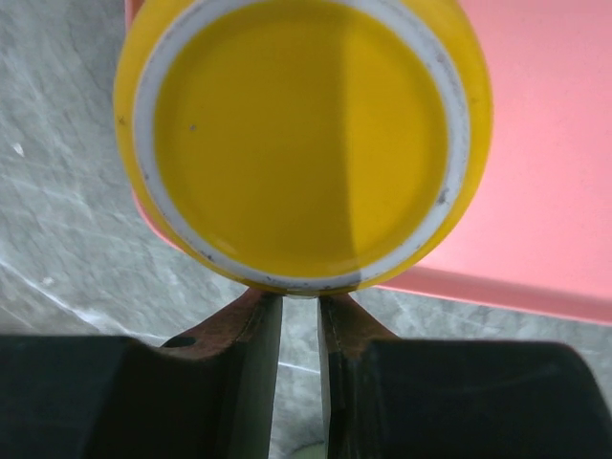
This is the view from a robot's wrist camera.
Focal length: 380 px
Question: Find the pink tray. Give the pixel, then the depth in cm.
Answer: (545, 143), 16.7 cm

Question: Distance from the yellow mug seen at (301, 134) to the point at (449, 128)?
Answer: 3.2 cm.

